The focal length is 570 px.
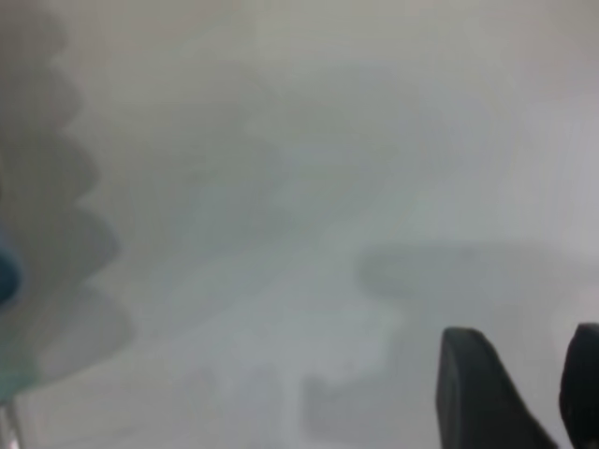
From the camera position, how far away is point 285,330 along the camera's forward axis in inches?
10.68

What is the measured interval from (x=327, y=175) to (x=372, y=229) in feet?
0.116

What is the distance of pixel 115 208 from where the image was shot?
28.7cm

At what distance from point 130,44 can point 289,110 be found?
9.3 cm

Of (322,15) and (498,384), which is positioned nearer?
(498,384)

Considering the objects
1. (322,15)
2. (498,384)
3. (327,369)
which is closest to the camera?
(498,384)

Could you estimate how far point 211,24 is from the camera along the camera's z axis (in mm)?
304

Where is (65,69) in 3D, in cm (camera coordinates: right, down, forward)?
(-12.1, -8.4, 30.2)

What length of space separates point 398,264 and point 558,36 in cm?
14.4

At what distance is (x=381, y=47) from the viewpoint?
0.975ft

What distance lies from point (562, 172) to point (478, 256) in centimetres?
5.9

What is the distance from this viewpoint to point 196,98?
296 mm

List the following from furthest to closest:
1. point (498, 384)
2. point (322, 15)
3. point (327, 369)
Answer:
point (322, 15)
point (327, 369)
point (498, 384)

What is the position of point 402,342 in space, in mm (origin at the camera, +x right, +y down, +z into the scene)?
(51, 53, 268)

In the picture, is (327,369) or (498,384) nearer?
(498,384)

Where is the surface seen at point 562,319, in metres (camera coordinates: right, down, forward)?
(0.124, 0.042, 0.267)

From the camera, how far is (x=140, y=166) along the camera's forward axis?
0.952 ft

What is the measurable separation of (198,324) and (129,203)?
70 mm

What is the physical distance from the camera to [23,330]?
0.907 feet

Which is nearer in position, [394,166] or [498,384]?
[498,384]

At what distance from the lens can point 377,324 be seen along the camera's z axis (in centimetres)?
27.0

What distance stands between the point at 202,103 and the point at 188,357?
129 millimetres

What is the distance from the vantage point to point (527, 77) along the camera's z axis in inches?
11.42
